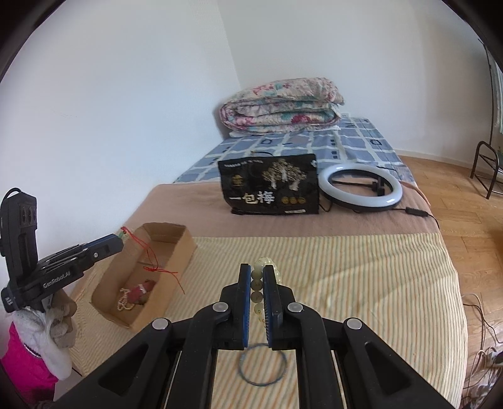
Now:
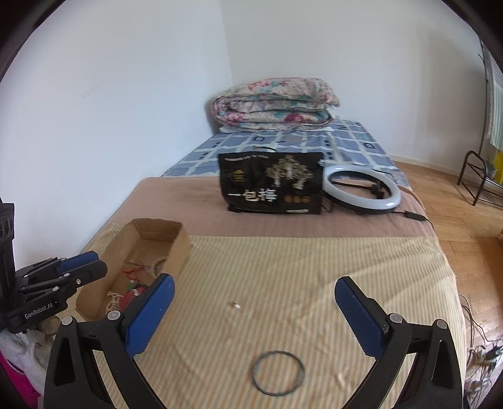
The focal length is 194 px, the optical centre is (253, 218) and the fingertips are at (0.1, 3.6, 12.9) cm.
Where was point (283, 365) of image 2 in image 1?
[268, 357]
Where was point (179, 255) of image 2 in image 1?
[183, 255]
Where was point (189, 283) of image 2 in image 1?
[191, 280]
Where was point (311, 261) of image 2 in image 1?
[303, 260]
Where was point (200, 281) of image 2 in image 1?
[201, 278]
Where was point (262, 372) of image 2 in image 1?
[248, 362]
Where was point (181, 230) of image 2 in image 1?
[184, 232]
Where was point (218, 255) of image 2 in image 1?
[219, 254]
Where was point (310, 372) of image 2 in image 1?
[293, 366]
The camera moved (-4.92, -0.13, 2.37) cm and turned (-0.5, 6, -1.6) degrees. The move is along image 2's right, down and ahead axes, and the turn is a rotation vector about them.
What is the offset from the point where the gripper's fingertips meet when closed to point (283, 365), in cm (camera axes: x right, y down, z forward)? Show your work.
Match in image 1: (268, 357)
Lens distortion: too large to triangulate
Depth ~ 20.6 cm
Right of the camera ~ 4.2 cm
Down from the camera ~ 20.0 cm
From the fingertips = (right, down, depth) - fingertips = (4.2, 20.0, 20.6) - (0.1, 3.6, 12.9) = (4.1, 16.4, 7.7) cm
Would closing now pinch that exact spot? no
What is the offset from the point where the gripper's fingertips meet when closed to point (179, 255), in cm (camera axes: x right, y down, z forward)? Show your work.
Match in image 1: (183, 255)
Lens distortion: small
With the camera's turn undone = (183, 255) rotated by (0.5, -6, 1.6) degrees = (158, 253)
Disparity in x = 158 - 179 = -21 px
Pixels from centre = 158 - 253 = -95 px
Depth = (focal length * move right - pixels from centre * move ahead) / disparity = (194 * (-4.92) - (-95) * 2.37) / (-21) = (-954.48 - (-225.15)) / (-21) = -729.33 / (-21) = 34.7 cm
Right of the camera ~ -14.0 cm
Down from the camera ~ 7.0 cm
From the fingertips = (right, down, depth) - fingertips = (-14.0, 7.0, 34.7) - (0.1, 3.6, 12.9) = (-14.1, 3.4, 21.8) cm
Would closing now pinch that exact spot? no
